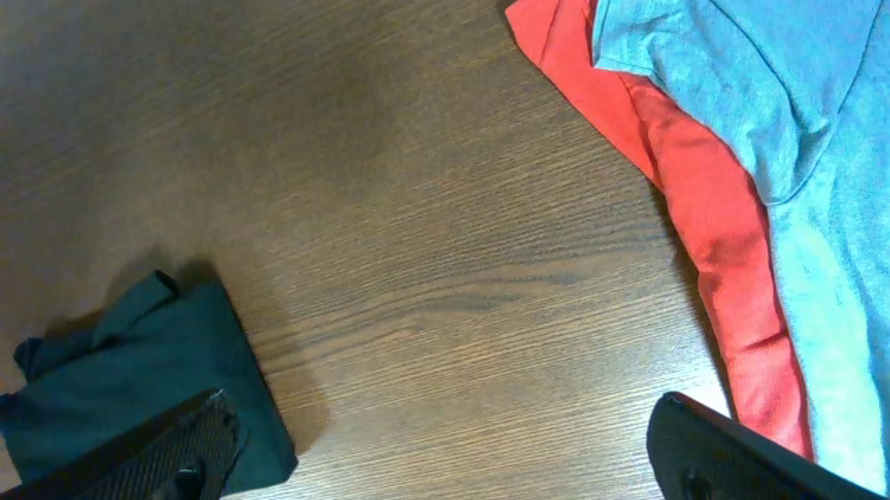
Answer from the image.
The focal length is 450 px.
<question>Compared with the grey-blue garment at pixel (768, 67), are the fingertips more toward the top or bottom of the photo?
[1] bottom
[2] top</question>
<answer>1</answer>
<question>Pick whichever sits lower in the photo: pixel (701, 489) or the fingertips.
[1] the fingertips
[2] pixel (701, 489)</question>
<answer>2</answer>
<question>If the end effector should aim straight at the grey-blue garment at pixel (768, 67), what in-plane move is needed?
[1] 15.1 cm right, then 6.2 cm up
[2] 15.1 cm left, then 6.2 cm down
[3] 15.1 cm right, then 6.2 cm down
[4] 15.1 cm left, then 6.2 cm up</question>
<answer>1</answer>
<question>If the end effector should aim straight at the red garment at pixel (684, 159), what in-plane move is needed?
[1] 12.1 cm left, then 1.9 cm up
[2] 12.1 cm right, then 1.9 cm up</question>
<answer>2</answer>
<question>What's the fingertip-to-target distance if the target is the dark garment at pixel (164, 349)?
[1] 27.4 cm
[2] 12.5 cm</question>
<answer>1</answer>
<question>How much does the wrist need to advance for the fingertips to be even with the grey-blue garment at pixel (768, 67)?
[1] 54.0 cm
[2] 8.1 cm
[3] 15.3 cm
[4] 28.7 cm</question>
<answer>3</answer>
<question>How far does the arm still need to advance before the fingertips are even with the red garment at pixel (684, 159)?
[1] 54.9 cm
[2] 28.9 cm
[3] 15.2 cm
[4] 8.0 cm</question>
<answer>3</answer>
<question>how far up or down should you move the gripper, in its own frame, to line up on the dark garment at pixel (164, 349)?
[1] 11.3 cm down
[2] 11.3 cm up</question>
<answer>1</answer>
